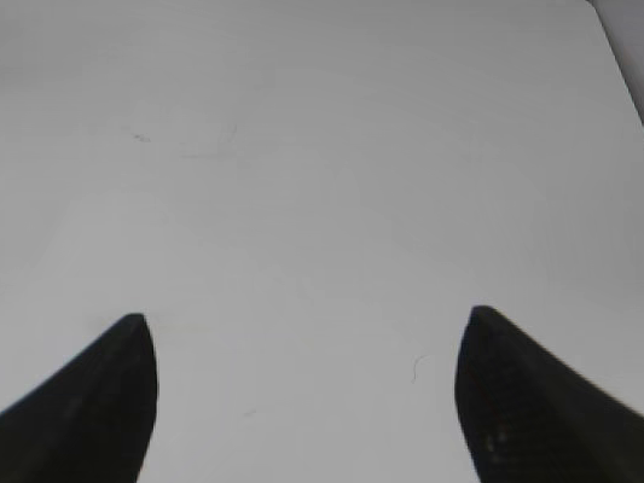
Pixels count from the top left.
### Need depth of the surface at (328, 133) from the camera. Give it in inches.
18.2 inches.

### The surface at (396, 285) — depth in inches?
15.2 inches.

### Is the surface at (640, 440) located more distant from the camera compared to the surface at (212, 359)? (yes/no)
No.

